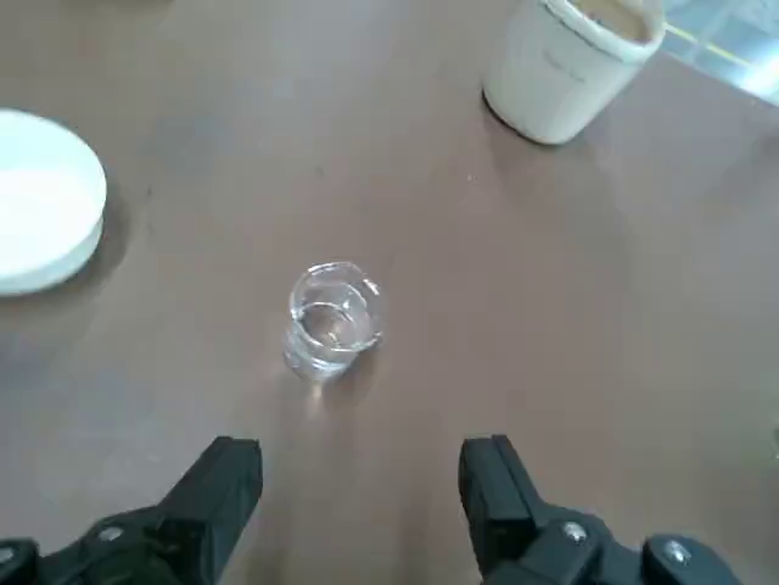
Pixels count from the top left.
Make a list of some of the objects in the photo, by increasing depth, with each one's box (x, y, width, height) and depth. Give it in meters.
white round lid: [0, 110, 106, 184], 0.302 m
clear glass cup: [284, 262, 98, 118], 0.359 m
white cup: [483, 0, 182, 144], 0.439 m

